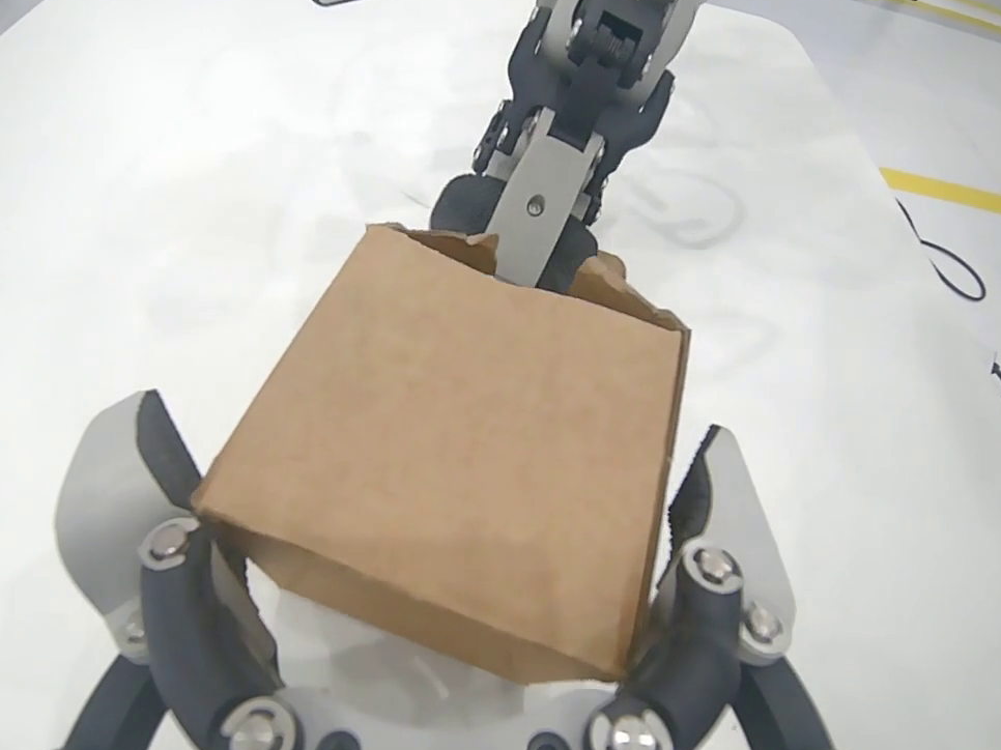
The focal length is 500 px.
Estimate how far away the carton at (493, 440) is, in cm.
9.7
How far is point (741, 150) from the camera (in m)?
0.304
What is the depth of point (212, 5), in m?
0.330
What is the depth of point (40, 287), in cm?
20.0
